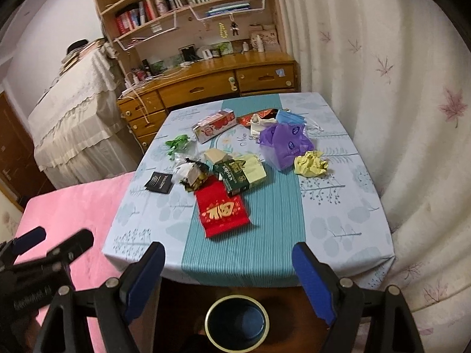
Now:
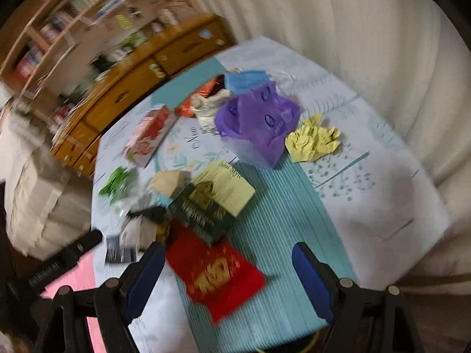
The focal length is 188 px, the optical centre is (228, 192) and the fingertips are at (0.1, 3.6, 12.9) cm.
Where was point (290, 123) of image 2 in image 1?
[303, 152]
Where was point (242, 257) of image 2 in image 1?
[243, 207]
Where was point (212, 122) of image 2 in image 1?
[258, 134]
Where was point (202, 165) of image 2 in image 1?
[241, 155]
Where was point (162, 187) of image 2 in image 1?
[212, 156]
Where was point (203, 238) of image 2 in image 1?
[227, 186]
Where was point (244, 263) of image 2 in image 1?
[242, 210]
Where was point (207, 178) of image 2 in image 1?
[243, 159]
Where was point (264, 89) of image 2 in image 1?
[295, 126]
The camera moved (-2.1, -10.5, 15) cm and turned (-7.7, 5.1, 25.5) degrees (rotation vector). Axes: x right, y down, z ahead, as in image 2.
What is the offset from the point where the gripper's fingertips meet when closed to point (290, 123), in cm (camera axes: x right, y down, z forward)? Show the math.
Same point in image 1: (303, 152)
Lens distortion: small
Without the rotation = (303, 152) rotated by (7.7, -5.1, -25.5) degrees = (258, 101)
Shift in x = 258 - 290 = -32 px
Pixels from centre = 258 - 228 = 30 px
Depth = (focal length · move right - pixels from centre · move ahead) / shift = (188 · (-2.1) - 30 · 15) / (-32) = (-394.8 - 450) / (-32) = -844.8 / (-32) = 26.4 cm
Right of the camera ≈ 9.5 cm
Down from the camera ≈ -10.7 cm
Offset = (right, down, depth) - fingertips = (9.5, -10.7, 26.4) - (0.1, 3.6, 12.9) = (9.4, -14.3, 13.5) cm
Between the fingers? no
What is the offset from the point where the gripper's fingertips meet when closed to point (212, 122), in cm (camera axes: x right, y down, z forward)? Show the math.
Same point in image 1: (258, 134)
Lens distortion: small
Without the rotation = (258, 134) rotated by (7.7, -5.1, -25.5) degrees = (208, 102)
Shift in y = 102 - 122 = -20 px
Pixels from centre = 102 - 192 = -90 px
Depth = (focal length · move down - pixels from centre · move ahead) / shift = (188 · (-10.5) - (-90) · 15) / (-20) = (-1974 - (-1350)) / (-20) = -624 / (-20) = 31.2 cm
Right of the camera ≈ -2.9 cm
Down from the camera ≈ -12.3 cm
Offset = (right, down, depth) - fingertips = (-2.9, -12.3, 31.2) - (0.1, 3.6, 12.9) = (-3.0, -15.9, 18.3) cm
Between the fingers? no
